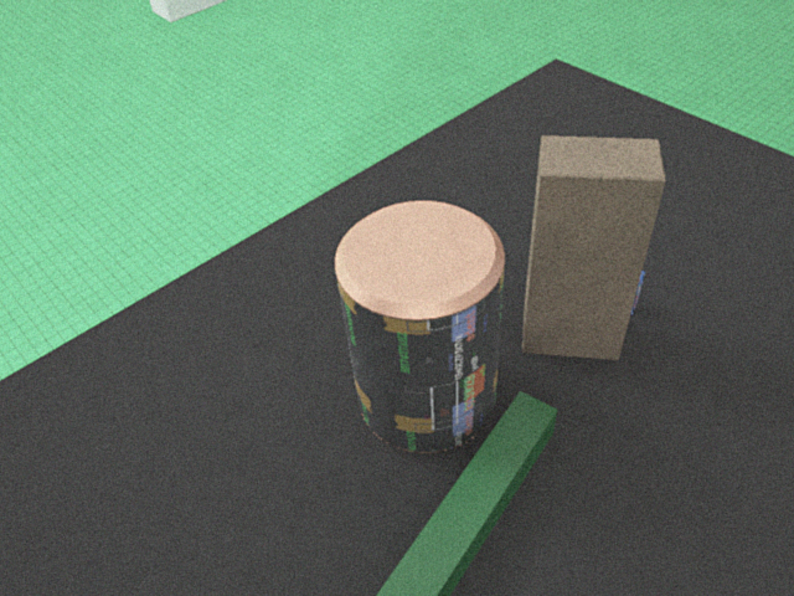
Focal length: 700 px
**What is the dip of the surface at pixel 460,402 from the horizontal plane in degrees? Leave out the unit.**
90

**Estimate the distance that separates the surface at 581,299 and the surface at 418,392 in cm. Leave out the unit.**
10.5

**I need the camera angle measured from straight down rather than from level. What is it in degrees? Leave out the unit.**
44

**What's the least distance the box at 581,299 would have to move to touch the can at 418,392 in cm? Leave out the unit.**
2.5

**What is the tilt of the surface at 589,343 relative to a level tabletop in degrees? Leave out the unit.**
90

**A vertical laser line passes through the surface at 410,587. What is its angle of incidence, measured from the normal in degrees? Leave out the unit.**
0

